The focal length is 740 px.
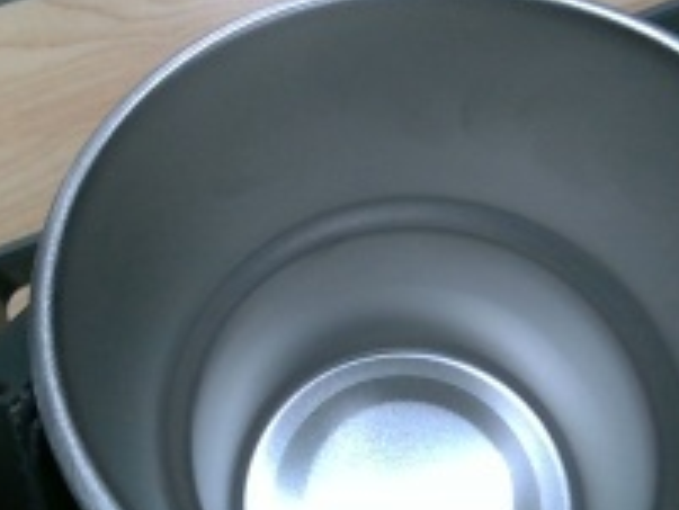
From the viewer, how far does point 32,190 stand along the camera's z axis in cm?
23.0

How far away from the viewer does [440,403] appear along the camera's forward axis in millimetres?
109

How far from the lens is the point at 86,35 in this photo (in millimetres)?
254

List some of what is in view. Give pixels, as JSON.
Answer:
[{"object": "shiny steel cup", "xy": [447, 373]}]

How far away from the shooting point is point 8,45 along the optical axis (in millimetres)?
255

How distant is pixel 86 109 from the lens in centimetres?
24.2

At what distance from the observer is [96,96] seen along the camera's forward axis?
24.4cm

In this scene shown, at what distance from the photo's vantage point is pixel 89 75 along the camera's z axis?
0.811 feet
